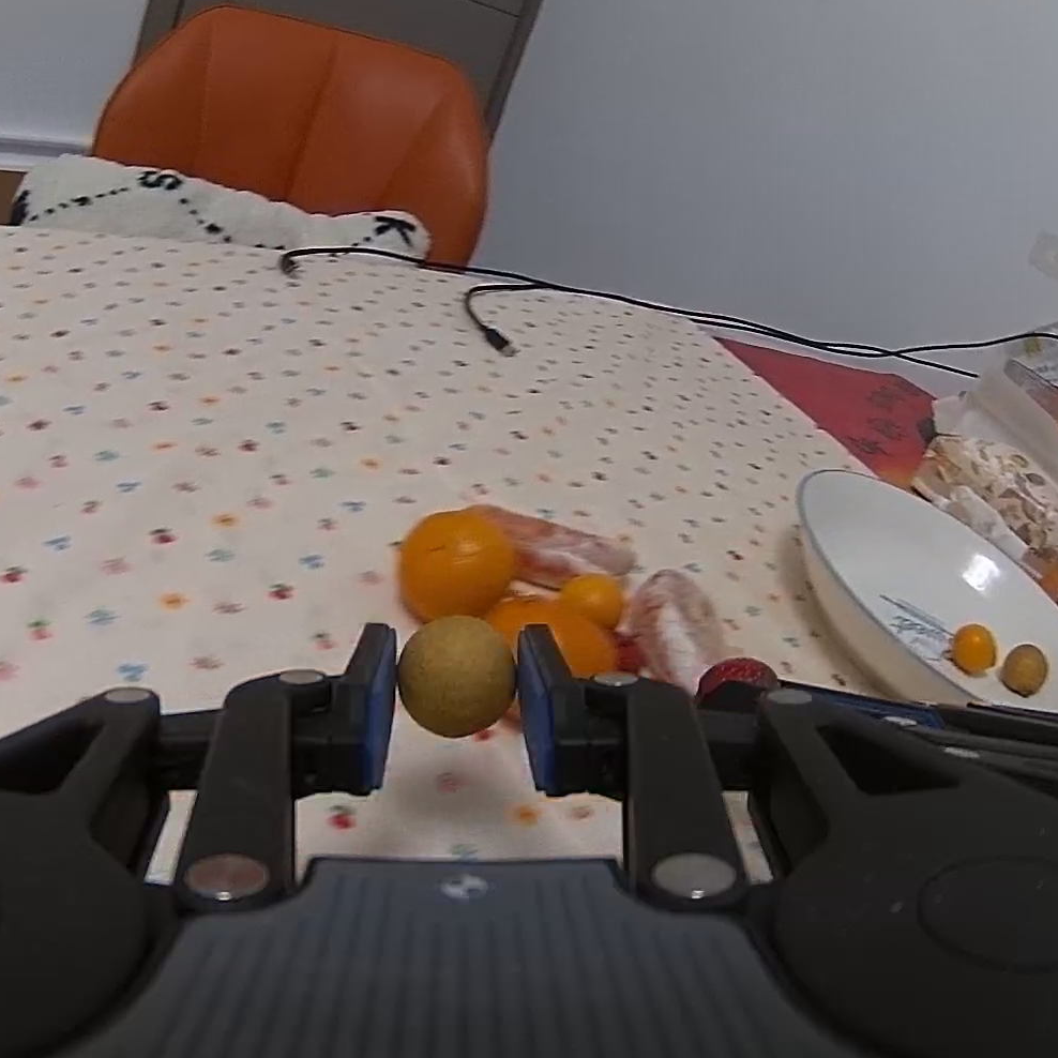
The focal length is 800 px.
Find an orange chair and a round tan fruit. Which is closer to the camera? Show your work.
Orange chair: pixel (299, 116), depth ~ 90.4 cm
Round tan fruit: pixel (456, 678), depth ~ 14.1 cm
Depths: 14.1 < 90.4
Closer to the camera: round tan fruit
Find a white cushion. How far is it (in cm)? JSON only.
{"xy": [213, 207], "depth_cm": 80.9}
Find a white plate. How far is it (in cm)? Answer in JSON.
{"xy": [877, 555], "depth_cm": 40.3}
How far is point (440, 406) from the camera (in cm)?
41.2
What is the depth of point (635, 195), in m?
1.45
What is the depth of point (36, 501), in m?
0.25
